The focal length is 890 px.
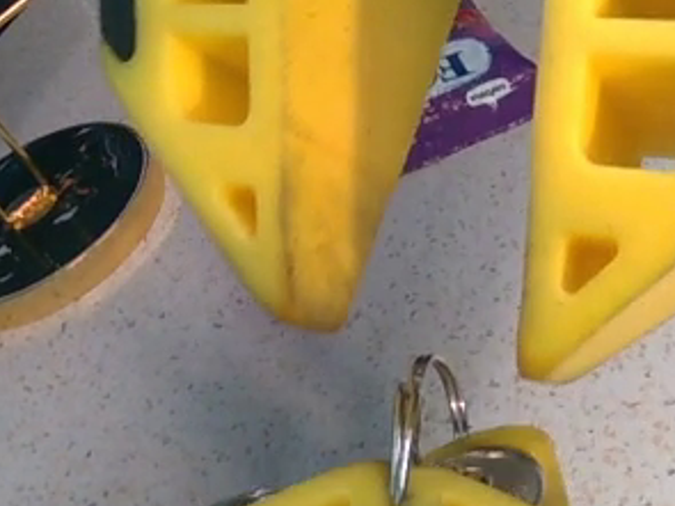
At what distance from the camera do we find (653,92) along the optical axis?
0.081 meters

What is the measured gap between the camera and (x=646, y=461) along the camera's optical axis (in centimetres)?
30.8

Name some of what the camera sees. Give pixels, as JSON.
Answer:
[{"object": "small wire ring", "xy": [401, 417]}]

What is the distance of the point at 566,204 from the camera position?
8.1 cm

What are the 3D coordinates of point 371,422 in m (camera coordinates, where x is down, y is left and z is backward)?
(0.068, -0.014, -0.364)

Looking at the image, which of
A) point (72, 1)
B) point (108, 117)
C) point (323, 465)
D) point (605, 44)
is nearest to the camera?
point (605, 44)

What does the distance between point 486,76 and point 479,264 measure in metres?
0.115

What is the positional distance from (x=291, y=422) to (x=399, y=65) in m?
0.281

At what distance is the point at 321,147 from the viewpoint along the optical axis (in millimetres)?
102

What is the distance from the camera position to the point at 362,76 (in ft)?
0.355

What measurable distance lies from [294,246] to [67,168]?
19.00 inches

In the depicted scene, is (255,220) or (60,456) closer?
(255,220)

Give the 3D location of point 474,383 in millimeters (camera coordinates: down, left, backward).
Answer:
(52, -55, -358)

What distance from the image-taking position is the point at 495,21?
1.719ft

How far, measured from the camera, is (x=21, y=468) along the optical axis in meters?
0.420

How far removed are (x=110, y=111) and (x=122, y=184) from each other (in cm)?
12.9

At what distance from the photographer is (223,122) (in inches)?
4.13

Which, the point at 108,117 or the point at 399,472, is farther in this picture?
the point at 108,117
